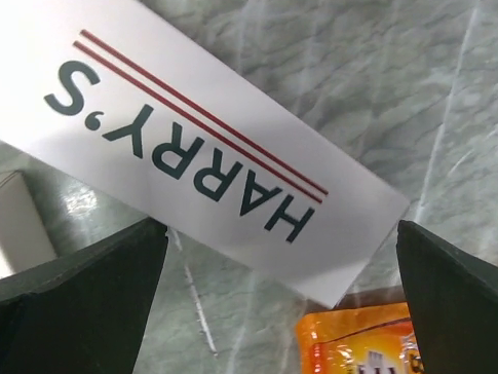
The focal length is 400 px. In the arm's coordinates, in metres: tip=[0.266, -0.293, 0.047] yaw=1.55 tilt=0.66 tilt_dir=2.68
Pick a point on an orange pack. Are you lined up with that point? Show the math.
Orange pack: at (362, 367)
Spot straight below the gripper: (280, 228)
Error right in the image ≈ 0.046 m
Error up in the image ≈ -0.086 m
Image right, in the arm's axes = (cos(yaw), sin(yaw)) = (cos(1.55), sin(1.55)) = (0.021, 1.000)
Image up, in the arm's axes = (-sin(yaw), cos(yaw)) = (-1.000, 0.021)
Move = error right * image right + error up * image up = 0.046 * (0.021, 1.000) + (-0.086) * (-1.000, 0.021) = (0.087, 0.044) m
Target = tip + move = (0.266, -0.293) + (0.087, 0.044) = (0.353, -0.249) m
Distance to move = sqrt(0.087^2 + 0.044^2) = 0.097 m
Lined up (within 0.02 m)? 0.097 >= 0.02, so no
